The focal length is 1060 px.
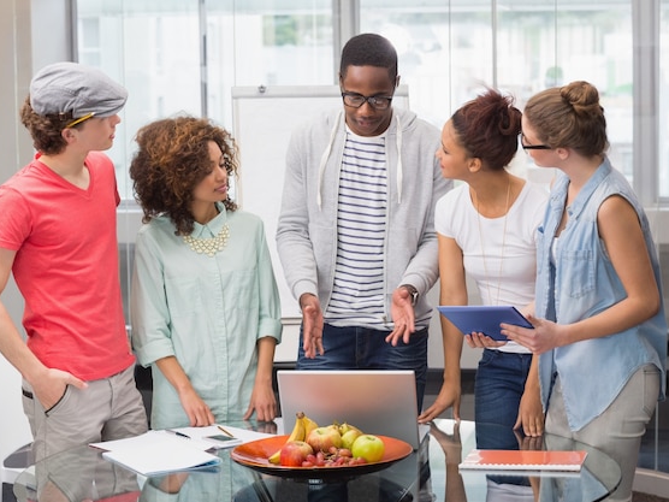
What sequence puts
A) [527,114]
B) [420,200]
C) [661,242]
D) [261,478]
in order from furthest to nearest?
[661,242] → [420,200] → [527,114] → [261,478]

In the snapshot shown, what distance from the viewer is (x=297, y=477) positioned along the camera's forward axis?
2159mm

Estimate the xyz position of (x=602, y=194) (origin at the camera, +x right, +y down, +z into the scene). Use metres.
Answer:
(0.61, -0.13, 2.42)

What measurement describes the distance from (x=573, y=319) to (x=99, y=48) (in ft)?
15.3

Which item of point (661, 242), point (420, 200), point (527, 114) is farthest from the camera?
point (661, 242)

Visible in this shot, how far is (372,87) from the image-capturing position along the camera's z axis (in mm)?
2888

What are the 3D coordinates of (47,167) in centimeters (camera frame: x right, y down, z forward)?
(-71, -21, 265)

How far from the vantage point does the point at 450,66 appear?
5.96 meters

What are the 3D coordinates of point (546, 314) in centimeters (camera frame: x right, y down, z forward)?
(52, 16, 259)

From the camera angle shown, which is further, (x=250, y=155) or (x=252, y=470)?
(x=250, y=155)

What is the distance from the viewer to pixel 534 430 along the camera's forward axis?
2.62 metres

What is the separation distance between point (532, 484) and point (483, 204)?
37.8 inches

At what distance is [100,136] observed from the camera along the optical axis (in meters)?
2.67

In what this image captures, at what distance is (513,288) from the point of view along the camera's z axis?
113 inches

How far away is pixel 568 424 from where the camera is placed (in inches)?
99.9

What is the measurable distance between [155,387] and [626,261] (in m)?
1.26

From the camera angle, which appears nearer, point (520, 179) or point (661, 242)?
point (520, 179)

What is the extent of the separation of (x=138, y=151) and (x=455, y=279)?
0.94 metres

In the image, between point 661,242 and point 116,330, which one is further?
point 661,242

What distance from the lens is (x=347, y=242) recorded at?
121 inches

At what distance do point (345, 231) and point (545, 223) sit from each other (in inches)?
26.0

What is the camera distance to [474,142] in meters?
2.81

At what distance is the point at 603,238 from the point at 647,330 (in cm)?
24
